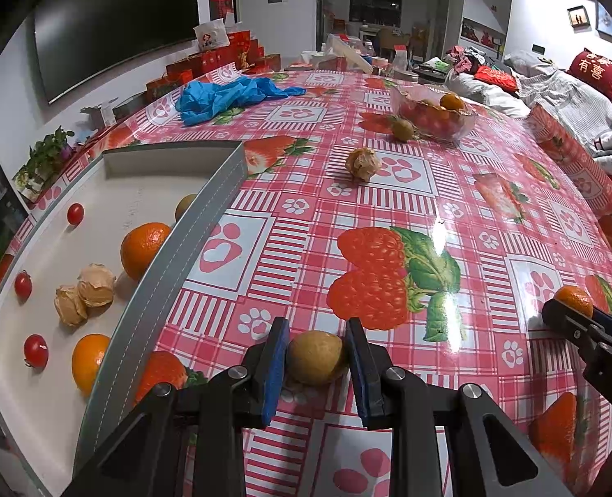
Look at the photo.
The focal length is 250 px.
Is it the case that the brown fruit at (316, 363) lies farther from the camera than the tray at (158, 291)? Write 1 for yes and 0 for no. 0
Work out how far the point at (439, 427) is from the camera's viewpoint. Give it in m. 0.089 m
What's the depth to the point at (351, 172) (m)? 0.206 m
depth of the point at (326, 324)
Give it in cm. 12.9 cm
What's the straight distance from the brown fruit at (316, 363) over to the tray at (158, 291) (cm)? 9.1 cm
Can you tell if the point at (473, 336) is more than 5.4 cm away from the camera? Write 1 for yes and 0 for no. 1
